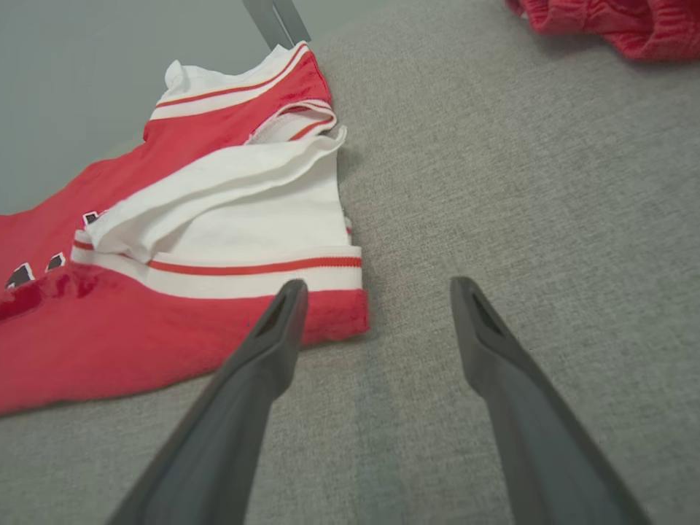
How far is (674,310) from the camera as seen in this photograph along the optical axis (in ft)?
0.322

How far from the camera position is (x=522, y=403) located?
0.219 feet

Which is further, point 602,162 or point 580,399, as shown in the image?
point 602,162

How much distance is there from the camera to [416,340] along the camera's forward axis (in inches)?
4.94

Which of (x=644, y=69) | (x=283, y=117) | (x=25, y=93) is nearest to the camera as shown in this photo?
(x=644, y=69)

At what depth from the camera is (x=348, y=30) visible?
1.013 ft

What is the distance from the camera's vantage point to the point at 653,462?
3.38 inches

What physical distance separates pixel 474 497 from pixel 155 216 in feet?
0.552

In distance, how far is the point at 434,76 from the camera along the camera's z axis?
203 millimetres

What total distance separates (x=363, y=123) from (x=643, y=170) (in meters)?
0.136

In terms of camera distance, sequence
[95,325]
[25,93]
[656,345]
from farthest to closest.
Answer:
[25,93] > [95,325] > [656,345]

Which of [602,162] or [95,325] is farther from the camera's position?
[95,325]

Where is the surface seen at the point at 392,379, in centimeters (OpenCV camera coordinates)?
(1.5, 4.0, 12.2)

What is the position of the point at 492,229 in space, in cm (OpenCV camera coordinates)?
(5.4, -1.3, 13.4)

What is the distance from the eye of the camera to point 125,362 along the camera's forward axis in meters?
0.163

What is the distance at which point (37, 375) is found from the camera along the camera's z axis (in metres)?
0.184

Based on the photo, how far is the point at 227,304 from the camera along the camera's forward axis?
0.144 meters

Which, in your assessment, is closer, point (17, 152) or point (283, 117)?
point (283, 117)

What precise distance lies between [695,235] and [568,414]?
89 millimetres

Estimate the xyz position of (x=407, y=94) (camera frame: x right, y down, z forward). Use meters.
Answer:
(0.033, -0.097, 0.204)

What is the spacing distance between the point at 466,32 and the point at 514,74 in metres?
0.066

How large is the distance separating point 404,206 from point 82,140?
0.843m

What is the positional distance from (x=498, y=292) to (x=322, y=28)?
677mm
